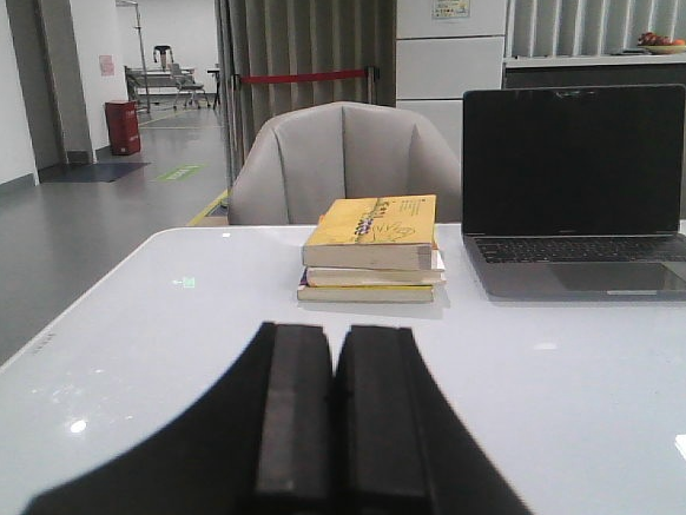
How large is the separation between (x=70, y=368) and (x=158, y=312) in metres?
0.123

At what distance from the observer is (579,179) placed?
0.806m

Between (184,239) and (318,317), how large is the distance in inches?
13.52

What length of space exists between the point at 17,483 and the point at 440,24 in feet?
9.543

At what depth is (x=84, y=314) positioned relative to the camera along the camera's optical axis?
0.641 metres

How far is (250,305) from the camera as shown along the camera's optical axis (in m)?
0.650

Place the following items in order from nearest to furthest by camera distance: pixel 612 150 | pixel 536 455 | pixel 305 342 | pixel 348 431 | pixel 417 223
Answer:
pixel 348 431, pixel 305 342, pixel 536 455, pixel 417 223, pixel 612 150

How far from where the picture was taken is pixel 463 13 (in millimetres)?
2854

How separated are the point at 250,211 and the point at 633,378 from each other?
735 mm

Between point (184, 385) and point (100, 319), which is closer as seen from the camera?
point (184, 385)

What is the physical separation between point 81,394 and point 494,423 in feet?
1.109

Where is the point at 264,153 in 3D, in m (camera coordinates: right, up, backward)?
(-0.153, 0.202, -1.116)

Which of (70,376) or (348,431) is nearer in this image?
(348,431)

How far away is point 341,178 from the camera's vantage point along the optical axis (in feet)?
3.897

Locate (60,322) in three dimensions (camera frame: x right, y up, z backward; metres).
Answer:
(-0.301, -0.069, -0.621)

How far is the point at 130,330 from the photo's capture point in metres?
0.602

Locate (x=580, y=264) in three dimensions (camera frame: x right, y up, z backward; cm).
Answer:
(28.9, -0.8, -71.1)

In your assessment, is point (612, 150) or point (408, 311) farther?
point (612, 150)

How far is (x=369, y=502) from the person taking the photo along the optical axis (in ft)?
0.233

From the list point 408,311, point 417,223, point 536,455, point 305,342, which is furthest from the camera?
point 417,223

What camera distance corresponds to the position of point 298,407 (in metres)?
0.090

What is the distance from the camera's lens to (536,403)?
465 millimetres
